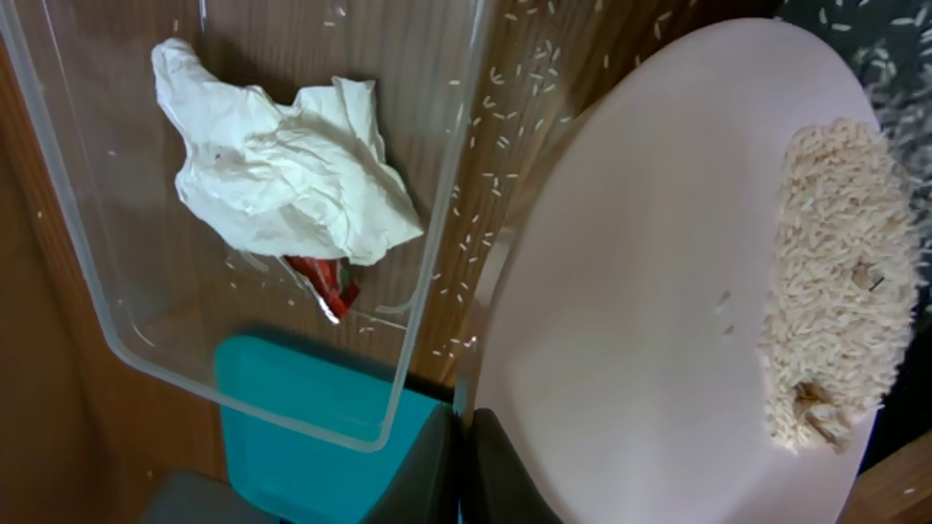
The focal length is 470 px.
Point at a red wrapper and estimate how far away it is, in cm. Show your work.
Pixel: (324, 281)
Edge pixels: (313, 287), (342, 265)
Apparent span = √((342 - 313)² + (287 - 265)²) = 36 px
True span ≈ 2.3 cm
Depth = focal length · true span / apparent span = 470 · 2.3 / 36 = 30.0 cm
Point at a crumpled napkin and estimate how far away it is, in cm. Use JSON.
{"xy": [278, 162], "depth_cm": 26.5}
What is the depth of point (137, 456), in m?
0.608
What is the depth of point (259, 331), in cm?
40.7
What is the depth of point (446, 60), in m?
0.249
